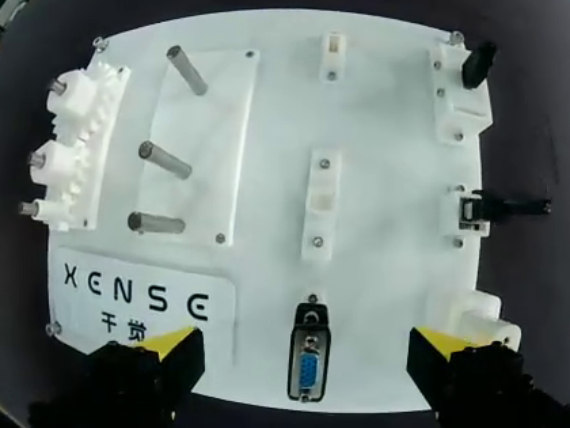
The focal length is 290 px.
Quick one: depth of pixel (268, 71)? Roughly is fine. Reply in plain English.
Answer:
Roughly 160 mm from the viewpoint.
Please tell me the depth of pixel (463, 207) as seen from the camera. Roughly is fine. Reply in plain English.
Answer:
Around 123 mm.
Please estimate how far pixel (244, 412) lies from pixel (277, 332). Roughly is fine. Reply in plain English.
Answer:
Best guess: 63 mm.
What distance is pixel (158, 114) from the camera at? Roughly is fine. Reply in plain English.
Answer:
Looks like 161 mm.
